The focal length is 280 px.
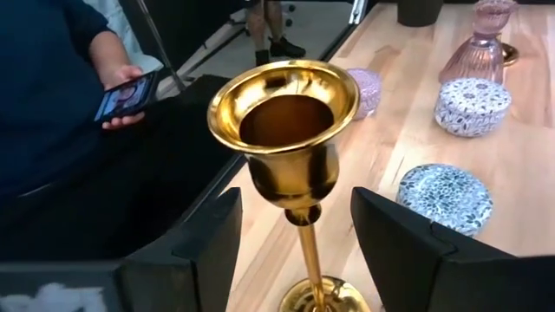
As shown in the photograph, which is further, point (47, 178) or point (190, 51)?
point (190, 51)

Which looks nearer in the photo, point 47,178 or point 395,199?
point 395,199

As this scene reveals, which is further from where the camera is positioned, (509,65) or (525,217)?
(509,65)

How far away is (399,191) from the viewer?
0.226 m

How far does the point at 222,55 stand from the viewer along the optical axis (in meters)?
2.628

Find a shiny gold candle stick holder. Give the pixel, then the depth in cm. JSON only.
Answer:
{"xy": [286, 130], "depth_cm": 9.4}

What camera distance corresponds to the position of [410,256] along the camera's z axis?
0.071 metres

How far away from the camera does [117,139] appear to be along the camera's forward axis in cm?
70.3

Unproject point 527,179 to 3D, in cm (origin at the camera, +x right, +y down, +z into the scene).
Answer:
(22.5, 2.0, 25.1)

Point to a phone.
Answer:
[121,95]

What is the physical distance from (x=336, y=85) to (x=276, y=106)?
2.1 cm

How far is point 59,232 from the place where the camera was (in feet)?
1.721

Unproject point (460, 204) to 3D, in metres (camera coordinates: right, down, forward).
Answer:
(0.132, 0.034, 0.202)

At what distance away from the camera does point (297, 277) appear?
0.225 meters

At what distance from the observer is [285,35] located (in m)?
2.631

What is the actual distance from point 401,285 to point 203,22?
3106mm

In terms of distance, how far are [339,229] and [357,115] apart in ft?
0.475

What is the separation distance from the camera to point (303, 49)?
236.3 cm

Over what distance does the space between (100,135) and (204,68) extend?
2.021m
